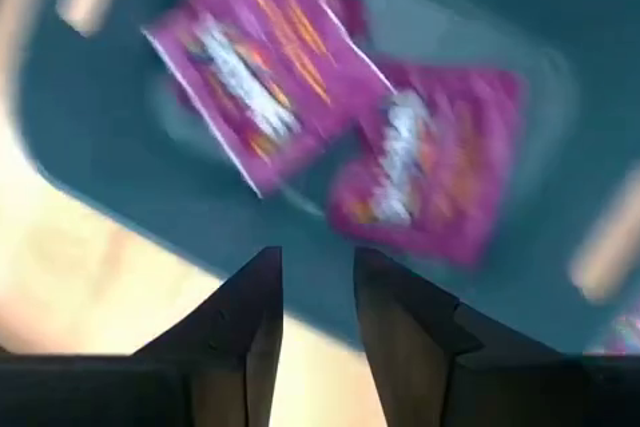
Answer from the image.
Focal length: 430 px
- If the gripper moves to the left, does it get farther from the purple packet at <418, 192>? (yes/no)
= Yes
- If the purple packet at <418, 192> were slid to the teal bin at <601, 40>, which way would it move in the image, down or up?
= up
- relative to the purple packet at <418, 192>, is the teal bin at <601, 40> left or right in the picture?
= right
